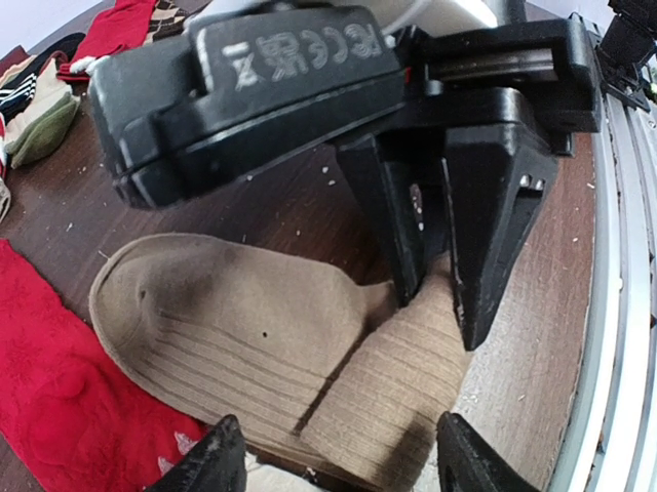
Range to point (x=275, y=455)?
11.8 centimetres or so.

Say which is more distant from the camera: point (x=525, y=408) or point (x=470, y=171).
I think point (x=525, y=408).

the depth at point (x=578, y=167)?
It's about 20.1 centimetres away.

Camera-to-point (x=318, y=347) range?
The camera is 13.1 centimetres from point (x=318, y=347).

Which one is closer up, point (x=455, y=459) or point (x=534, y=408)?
Pretty sure it's point (x=455, y=459).

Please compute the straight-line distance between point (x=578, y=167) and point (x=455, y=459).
Around 22.3 centimetres, point to point.

